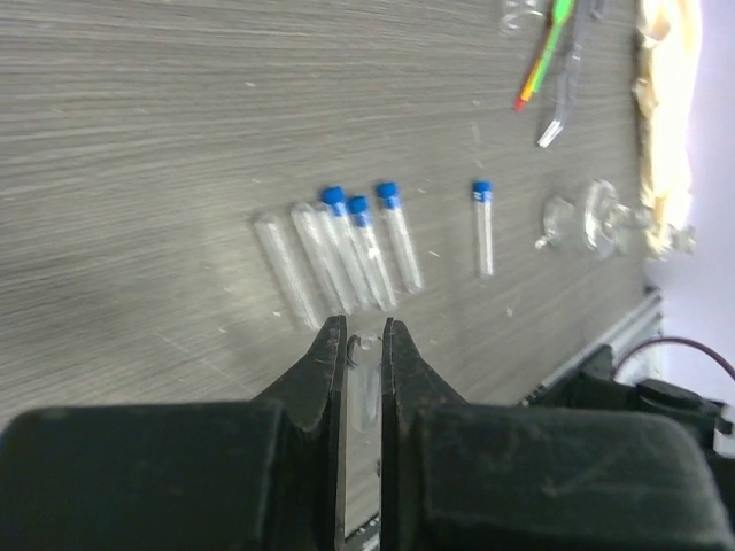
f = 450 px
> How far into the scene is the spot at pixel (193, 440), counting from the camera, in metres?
0.033
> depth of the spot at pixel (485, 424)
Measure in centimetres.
3.4
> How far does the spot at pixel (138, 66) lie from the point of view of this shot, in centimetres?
21.2
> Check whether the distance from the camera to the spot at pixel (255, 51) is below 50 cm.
Yes.
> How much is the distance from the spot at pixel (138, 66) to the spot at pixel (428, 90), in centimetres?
20.7
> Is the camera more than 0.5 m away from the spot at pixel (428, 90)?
No.
